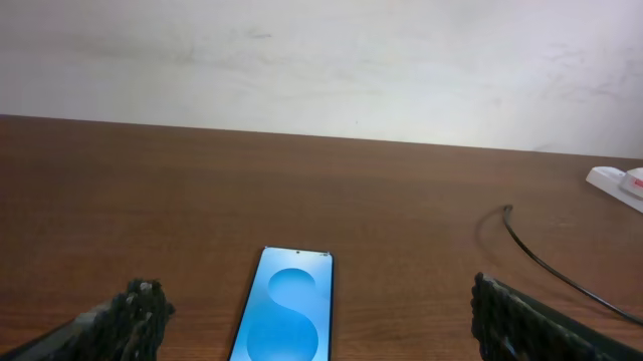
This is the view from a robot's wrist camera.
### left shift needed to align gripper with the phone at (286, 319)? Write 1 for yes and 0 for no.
1

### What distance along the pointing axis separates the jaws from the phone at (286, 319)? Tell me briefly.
Around 127 millimetres to go.

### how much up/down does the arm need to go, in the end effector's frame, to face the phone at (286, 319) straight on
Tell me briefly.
Roughly 156 millimetres down.

